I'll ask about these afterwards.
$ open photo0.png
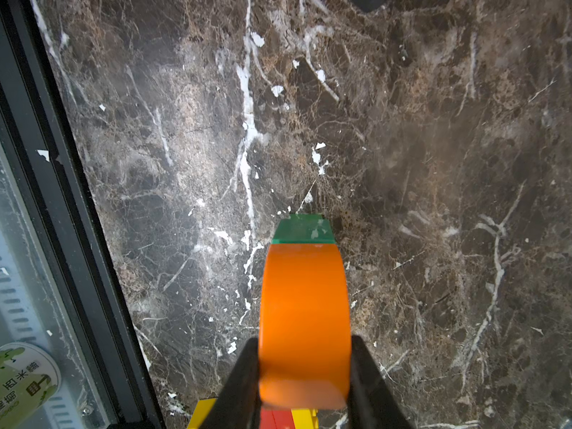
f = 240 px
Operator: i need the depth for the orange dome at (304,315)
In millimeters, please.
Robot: 87
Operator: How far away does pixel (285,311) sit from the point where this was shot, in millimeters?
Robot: 88
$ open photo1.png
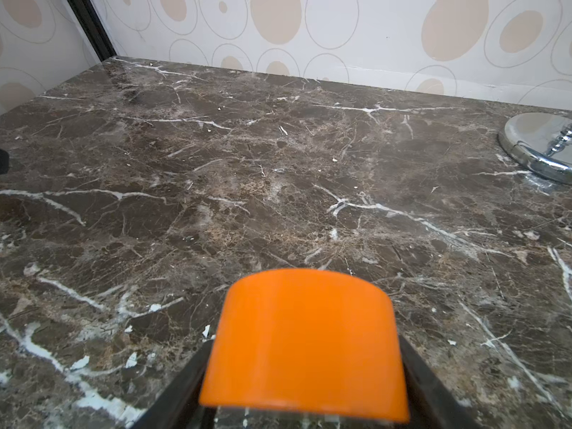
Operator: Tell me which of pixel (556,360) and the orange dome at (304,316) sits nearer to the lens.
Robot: orange dome at (304,316)
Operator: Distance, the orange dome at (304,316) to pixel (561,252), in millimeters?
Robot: 337
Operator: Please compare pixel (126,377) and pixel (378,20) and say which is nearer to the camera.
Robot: pixel (126,377)
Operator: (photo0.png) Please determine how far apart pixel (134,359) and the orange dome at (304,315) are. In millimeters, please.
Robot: 291
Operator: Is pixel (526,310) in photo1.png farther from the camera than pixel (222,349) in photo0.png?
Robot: no
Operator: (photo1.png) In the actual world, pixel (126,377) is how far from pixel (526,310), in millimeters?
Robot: 343
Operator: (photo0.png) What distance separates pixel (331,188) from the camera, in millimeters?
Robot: 224
